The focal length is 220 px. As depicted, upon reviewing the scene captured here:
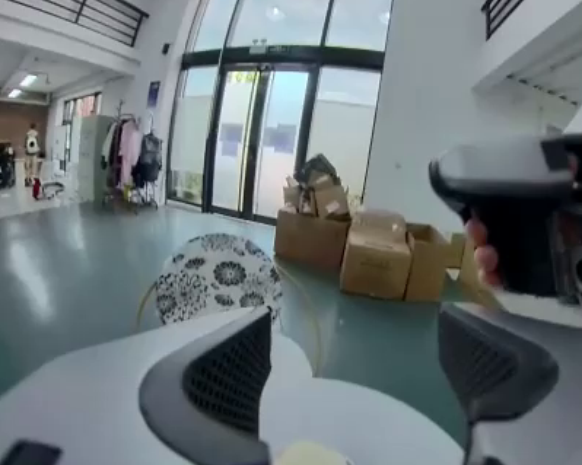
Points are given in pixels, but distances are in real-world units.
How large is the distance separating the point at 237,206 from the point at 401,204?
2472mm

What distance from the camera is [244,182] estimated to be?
11.032 ft

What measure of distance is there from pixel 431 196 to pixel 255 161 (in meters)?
2.500

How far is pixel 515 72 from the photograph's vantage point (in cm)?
123.9

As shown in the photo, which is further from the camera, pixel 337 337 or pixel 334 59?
pixel 334 59

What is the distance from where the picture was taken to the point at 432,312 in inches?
62.70

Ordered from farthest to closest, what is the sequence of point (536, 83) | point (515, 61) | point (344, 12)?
point (344, 12), point (536, 83), point (515, 61)

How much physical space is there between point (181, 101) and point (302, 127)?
7.883 feet

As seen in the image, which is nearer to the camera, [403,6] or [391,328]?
[391,328]

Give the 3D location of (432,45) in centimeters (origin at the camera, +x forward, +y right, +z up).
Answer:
(172.4, 161.7, 229.8)

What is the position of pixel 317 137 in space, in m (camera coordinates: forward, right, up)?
(2.851, 0.325, 1.308)

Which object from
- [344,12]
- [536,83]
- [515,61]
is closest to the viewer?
[515,61]

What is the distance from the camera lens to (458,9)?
4.525 feet

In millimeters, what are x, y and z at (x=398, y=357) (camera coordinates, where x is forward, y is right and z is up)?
(1207, 632, -822)

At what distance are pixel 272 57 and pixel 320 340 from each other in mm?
3532

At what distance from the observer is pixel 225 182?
352.2cm

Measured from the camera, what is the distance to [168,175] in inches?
154.25

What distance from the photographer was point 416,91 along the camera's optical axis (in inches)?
78.57

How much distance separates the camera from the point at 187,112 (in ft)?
11.497

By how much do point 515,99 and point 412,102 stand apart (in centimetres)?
142.8

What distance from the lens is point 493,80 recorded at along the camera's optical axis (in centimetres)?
133.1

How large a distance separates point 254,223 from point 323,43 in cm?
285.2
